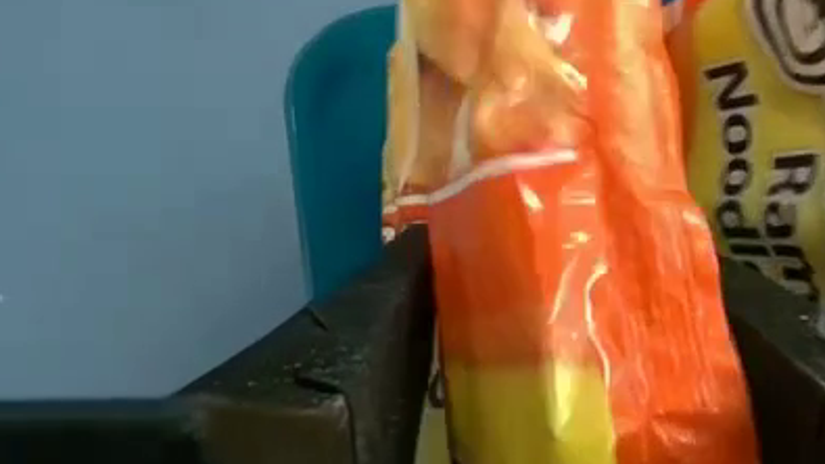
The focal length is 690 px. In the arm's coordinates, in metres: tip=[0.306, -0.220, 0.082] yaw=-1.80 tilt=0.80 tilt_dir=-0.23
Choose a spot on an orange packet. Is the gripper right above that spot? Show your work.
Orange packet: at (556, 191)
Spot straight below the gripper: (557, 268)
Gap right in the picture ≈ -0.004 m
Gap up in the picture ≈ -0.001 m
Picture right, in the arm's axes = (cos(yaw), sin(yaw)) = (cos(-1.80), sin(-1.80)) = (-0.227, -0.974)
Picture up, in the arm's axes = (-sin(yaw), cos(yaw)) = (0.974, -0.227)
Move = gap right · picture right + gap up · picture up = -0.004 · (-0.227, -0.974) + (-0.001) · (0.974, -0.227) = (0.000, 0.004) m
Goal = tip + move = (0.306, -0.220) + (0.000, 0.004) = (0.306, -0.216) m
Length of the move = √(0.000² + 0.004²) = 0.004 m
Lined up (within 0.02 m)? 0.004 < 0.02, so yes
